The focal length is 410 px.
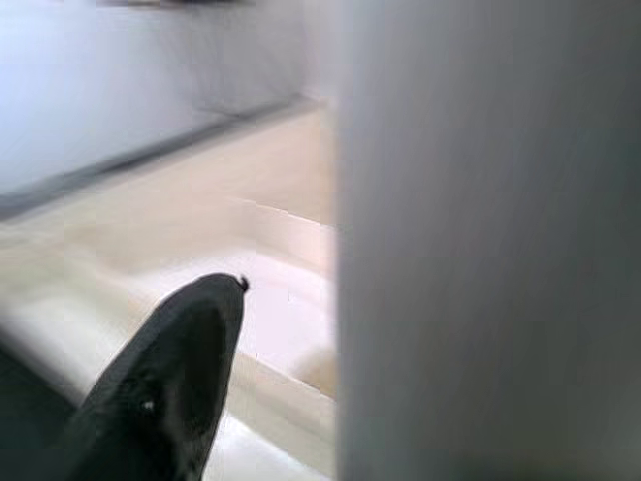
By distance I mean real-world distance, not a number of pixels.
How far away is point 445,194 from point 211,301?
51mm

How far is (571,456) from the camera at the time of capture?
0.090 metres

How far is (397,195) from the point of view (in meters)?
0.077

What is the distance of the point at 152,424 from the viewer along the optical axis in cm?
6.2

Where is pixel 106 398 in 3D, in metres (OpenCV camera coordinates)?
(-0.031, 0.024, 0.061)

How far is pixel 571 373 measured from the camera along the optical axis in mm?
92

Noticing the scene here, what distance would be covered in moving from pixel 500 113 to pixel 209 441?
0.072 metres

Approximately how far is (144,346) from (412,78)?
63 millimetres

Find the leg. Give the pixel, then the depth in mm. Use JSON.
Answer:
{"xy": [481, 242], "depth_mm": 69}

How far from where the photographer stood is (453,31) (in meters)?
0.061

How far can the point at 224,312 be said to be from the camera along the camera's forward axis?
8.6cm

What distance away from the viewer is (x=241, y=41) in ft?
2.750

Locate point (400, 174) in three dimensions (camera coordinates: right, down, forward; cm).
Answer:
(1.5, -1.1, 7.5)

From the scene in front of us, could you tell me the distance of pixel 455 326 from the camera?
7.7 cm

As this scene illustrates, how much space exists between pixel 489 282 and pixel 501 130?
2.5cm
